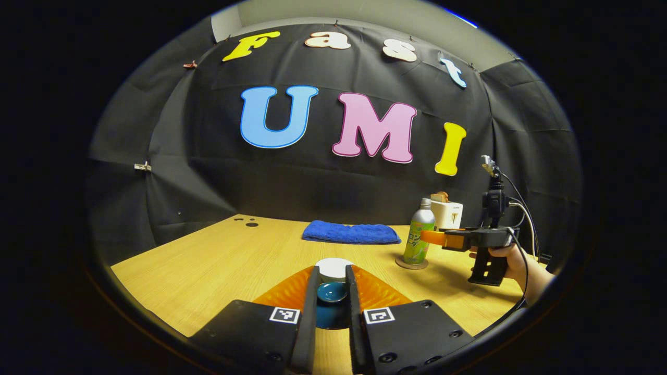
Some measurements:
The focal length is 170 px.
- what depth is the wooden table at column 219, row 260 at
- 287 mm, roughly.
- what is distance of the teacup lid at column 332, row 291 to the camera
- Roughly 105 mm.
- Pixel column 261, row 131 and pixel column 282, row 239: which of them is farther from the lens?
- Looks like pixel column 261, row 131.
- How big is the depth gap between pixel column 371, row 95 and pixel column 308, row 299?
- 549 mm more distance.
